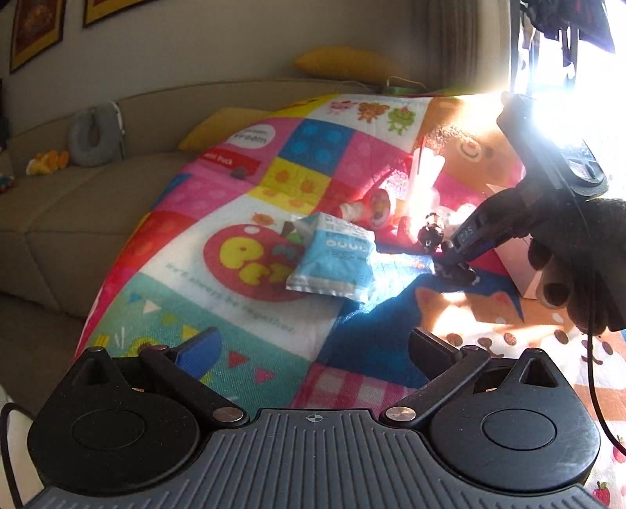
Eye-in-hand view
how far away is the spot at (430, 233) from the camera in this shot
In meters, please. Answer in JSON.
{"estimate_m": 0.347}
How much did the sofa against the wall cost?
Can't tell from the photo
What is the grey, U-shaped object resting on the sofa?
A neck pillow
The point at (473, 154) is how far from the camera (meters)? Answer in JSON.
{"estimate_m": 0.432}
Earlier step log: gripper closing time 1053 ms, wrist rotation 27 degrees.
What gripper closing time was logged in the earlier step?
1053 ms
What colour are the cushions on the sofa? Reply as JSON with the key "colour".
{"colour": "yellow"}
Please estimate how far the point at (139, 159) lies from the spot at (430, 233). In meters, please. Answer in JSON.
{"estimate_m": 1.166}
